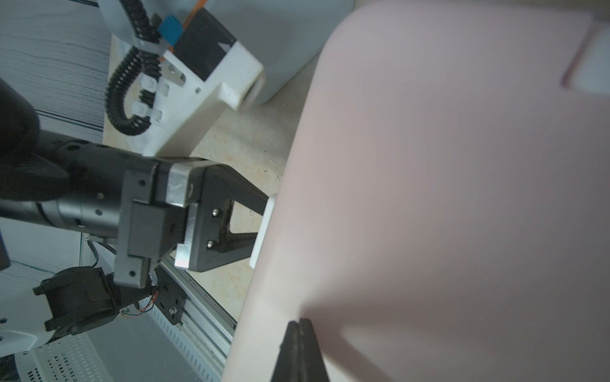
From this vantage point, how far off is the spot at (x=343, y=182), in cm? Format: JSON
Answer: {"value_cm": 8.3}
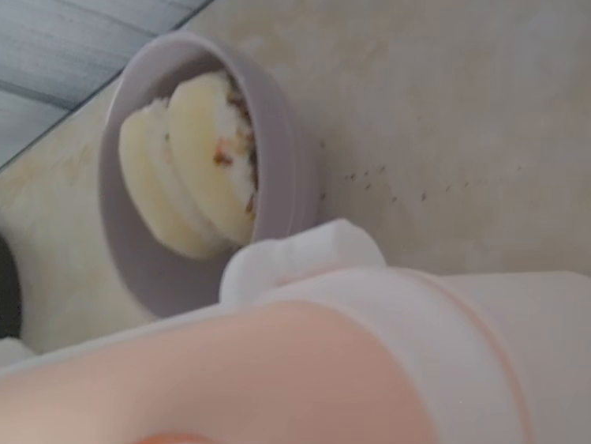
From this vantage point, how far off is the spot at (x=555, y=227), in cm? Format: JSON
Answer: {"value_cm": 18.6}
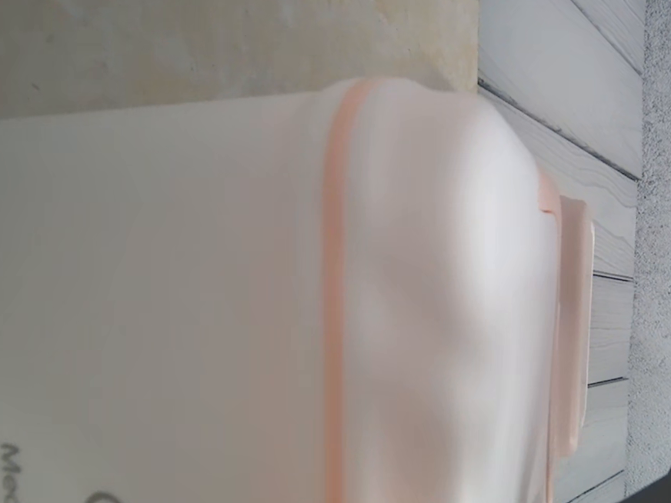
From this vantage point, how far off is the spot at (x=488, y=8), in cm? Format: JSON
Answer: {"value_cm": 68.1}
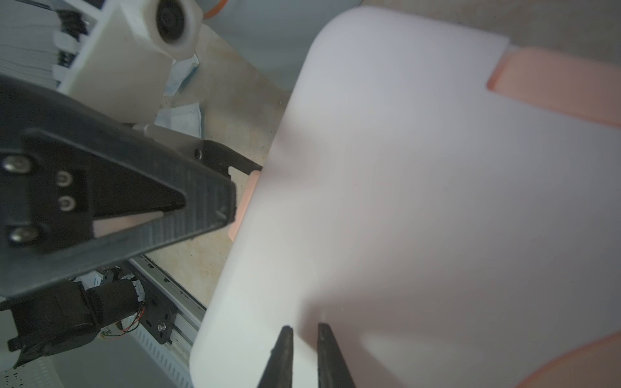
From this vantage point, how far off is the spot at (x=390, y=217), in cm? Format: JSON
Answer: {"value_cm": 8.2}
